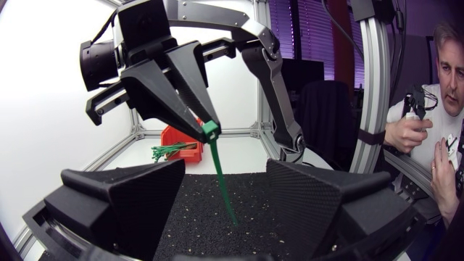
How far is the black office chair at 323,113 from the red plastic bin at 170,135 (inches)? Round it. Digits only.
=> 38
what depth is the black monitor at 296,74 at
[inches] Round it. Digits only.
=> 68
